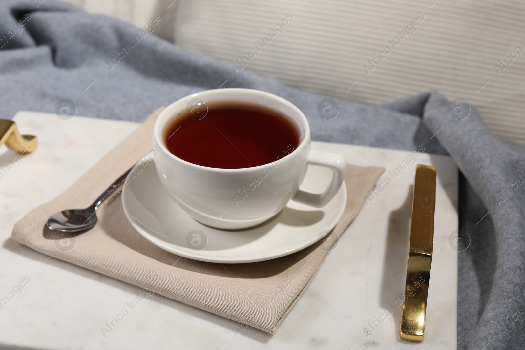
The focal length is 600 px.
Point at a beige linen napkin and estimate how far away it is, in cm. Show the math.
Location: (175, 271)
Edge pixels: (22, 218), (316, 271)
Size in the image = √((316 - 22)² + (271 - 218)²) = 299 px
Physical size ≈ 19.2 cm
Distance from the camera = focal length × physical size / size in the image = 600 × 19.2 / 299 = 38.5 cm
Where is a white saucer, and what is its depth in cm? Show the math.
Location: (225, 242)
Edge pixels: (128, 218), (333, 228)
Size in the image = √((333 - 128)² + (228 - 218)²) = 205 px
Physical size ≈ 13.7 cm
Distance from the camera = focal length × physical size / size in the image = 600 × 13.7 / 205 = 40.1 cm
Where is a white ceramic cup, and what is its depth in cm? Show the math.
Location: (241, 183)
Edge pixels: (155, 159), (342, 178)
Size in the image = √((342 - 155)² + (178 - 159)²) = 188 px
Physical size ≈ 12.0 cm
Distance from the camera = focal length × physical size / size in the image = 600 × 12.0 / 188 = 38.3 cm
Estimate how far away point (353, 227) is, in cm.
43.8
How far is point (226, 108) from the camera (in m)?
0.428
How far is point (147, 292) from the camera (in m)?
0.384
